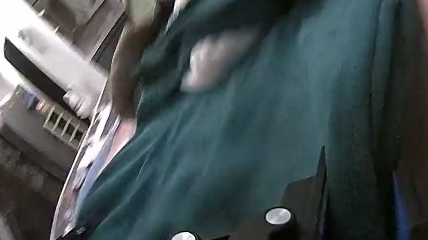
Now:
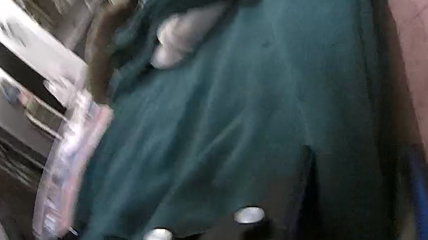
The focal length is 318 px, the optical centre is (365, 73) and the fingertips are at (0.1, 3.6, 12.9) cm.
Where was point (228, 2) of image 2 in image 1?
[261, 29]
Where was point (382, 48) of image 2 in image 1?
[410, 79]
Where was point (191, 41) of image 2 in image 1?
[223, 67]
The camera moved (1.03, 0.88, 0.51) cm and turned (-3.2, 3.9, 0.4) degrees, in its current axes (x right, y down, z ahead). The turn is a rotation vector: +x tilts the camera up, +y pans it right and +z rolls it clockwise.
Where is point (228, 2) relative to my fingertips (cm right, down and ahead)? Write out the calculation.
In image 1: (261, 29)
Lens distortion: too large to triangulate
Estimated depth ≈ 30.0 cm
Right of the camera ≈ -14.1 cm
Down from the camera ≈ -7.3 cm
From the fingertips = (right, down, depth) - fingertips = (-14.1, -7.3, 30.0) - (0.1, 3.6, 12.9) = (-14.2, -10.9, 17.1) cm
If I closed now, would that point be between the fingertips? no
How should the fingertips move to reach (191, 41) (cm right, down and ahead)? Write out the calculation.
In image 1: (223, 67)
Lens distortion: too large to triangulate
Estimated depth ≈ 29.9 cm
Right of the camera ≈ -18.3 cm
Down from the camera ≈ -3.4 cm
From the fingertips = (right, down, depth) - fingertips = (-18.3, -3.4, 29.9) - (0.1, 3.6, 12.9) = (-18.4, -7.0, 17.0) cm
If I closed now, would that point be between the fingertips? no
